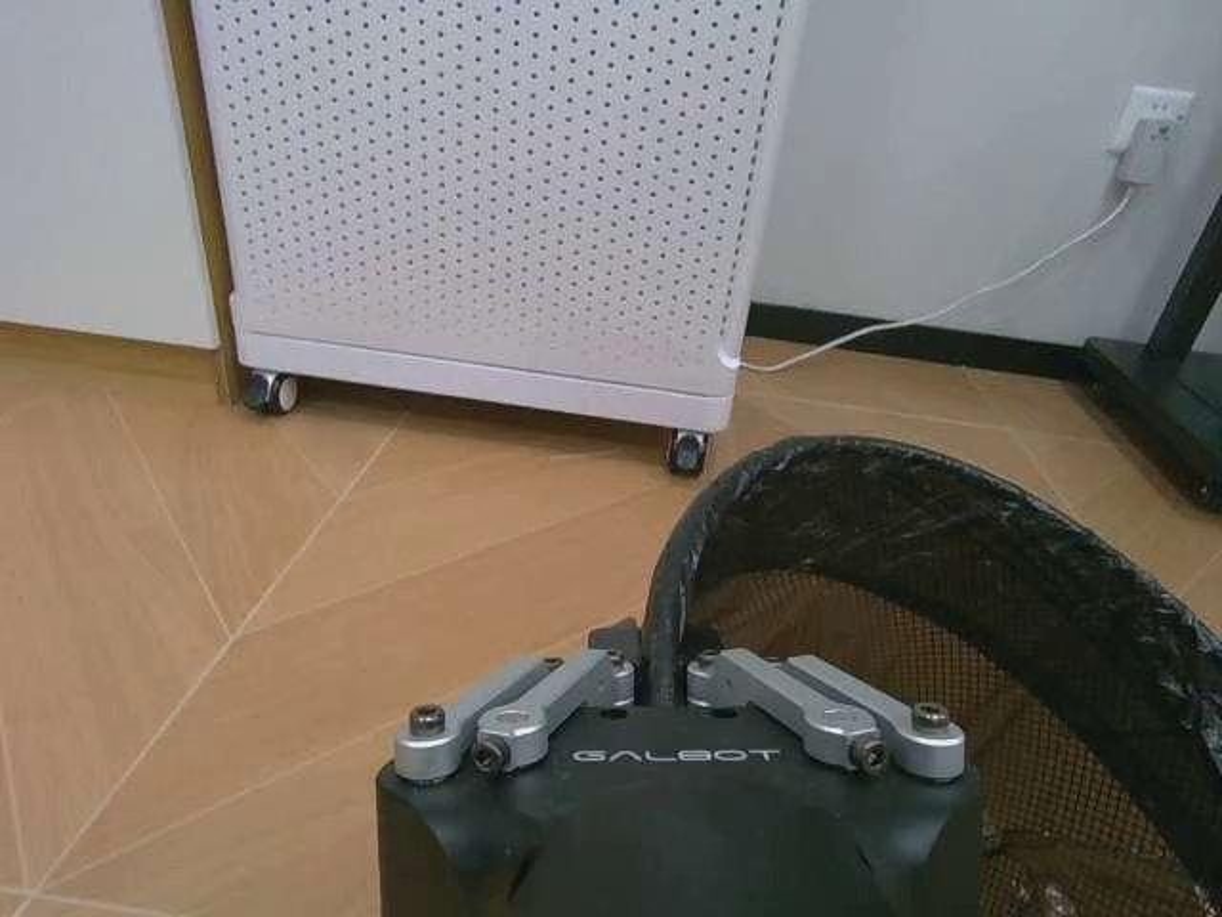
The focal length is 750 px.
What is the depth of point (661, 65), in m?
0.65
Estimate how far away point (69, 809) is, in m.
0.44
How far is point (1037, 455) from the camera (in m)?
0.99
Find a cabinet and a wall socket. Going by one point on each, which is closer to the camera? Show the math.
Cabinet: pixel (497, 191), depth ≈ 71.7 cm
Wall socket: pixel (1148, 127), depth ≈ 102.8 cm
Compare the depths: 71.7 < 102.8
Answer: cabinet
